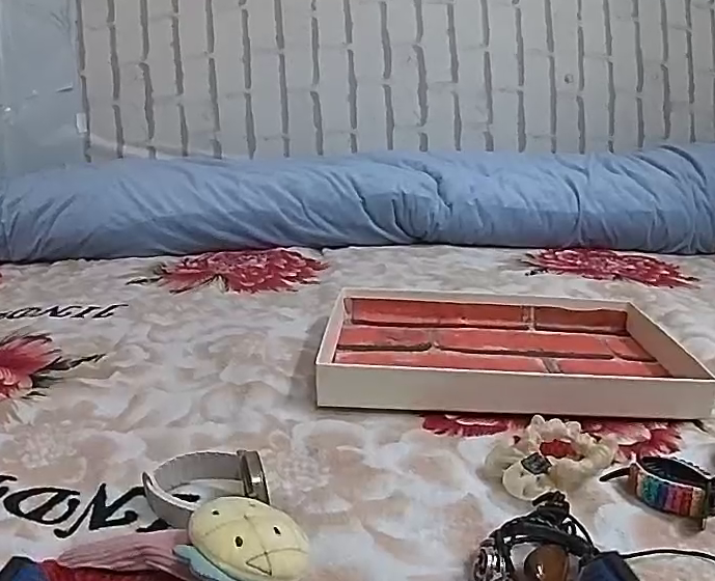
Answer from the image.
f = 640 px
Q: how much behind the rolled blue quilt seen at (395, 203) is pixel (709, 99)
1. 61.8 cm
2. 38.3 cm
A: 2
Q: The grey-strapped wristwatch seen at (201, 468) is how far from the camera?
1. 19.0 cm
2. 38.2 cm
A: 2
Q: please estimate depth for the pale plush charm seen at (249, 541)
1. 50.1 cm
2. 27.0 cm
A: 2
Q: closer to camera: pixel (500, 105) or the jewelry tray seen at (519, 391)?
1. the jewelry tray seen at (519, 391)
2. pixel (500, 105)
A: 1
